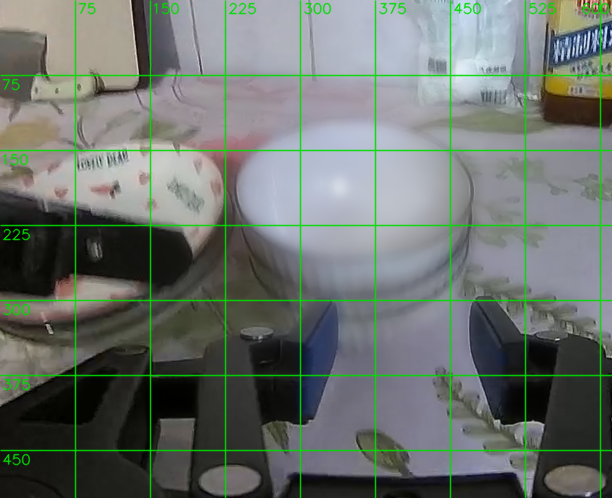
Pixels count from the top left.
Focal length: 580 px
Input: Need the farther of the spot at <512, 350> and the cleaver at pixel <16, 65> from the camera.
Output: The cleaver at pixel <16, 65>
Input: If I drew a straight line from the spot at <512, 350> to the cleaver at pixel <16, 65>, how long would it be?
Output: 31.3 inches
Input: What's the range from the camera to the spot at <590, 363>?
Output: 3.3 inches
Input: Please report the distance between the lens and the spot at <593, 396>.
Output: 2.9 inches
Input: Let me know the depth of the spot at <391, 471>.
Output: 10.5 inches
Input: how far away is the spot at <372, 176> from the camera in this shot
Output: 12.6 inches
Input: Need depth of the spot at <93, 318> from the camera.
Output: 12.3 inches
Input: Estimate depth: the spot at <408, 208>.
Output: 12.3 inches
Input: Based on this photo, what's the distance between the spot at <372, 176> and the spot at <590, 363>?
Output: 9.6 inches
